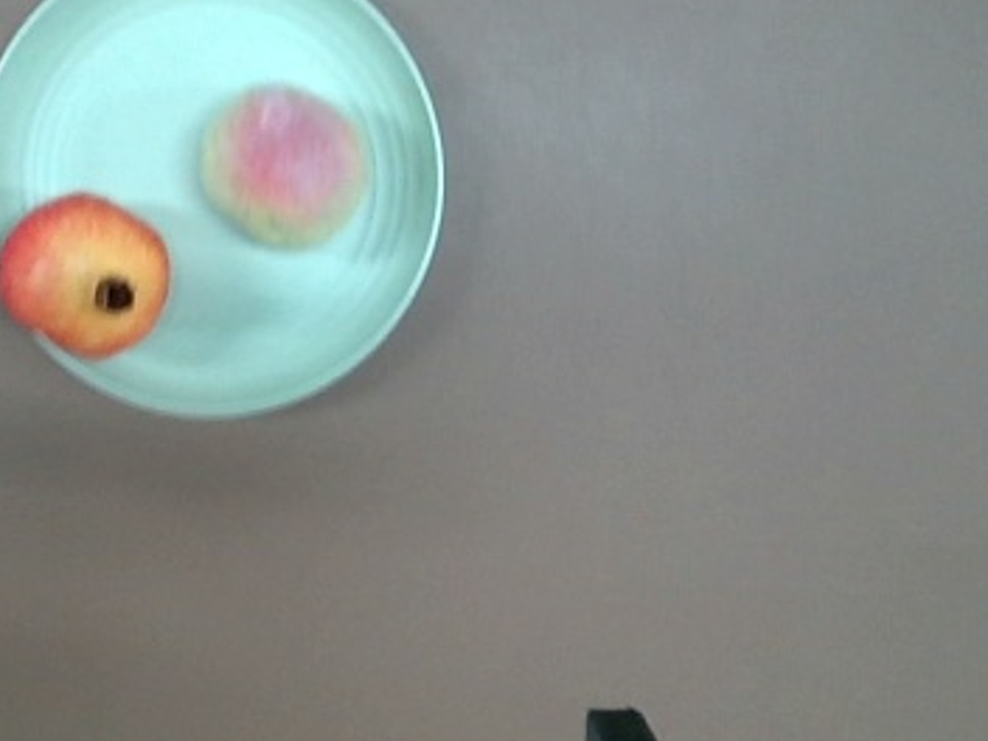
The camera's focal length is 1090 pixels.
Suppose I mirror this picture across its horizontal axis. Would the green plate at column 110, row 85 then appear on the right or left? Left
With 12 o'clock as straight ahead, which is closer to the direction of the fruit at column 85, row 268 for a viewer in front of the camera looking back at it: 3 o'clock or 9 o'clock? 3 o'clock
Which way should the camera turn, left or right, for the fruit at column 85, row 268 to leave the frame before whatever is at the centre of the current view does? Right
